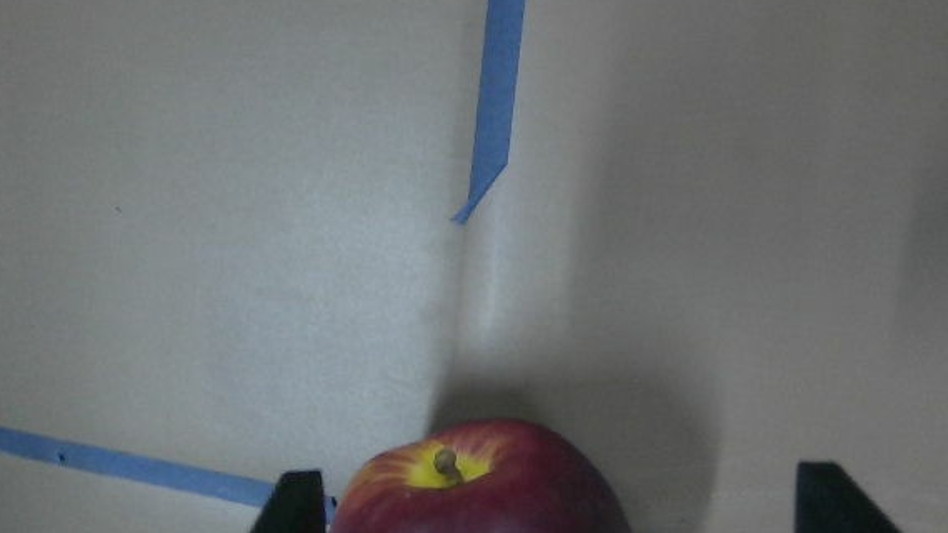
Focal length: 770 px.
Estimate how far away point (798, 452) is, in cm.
21.3
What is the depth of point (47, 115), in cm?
23.8
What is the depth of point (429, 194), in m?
0.219
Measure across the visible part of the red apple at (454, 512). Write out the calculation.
True span: about 7.4 cm
Edges: (337, 512), (622, 512)
Span in the image = 622 - 337 = 285 px
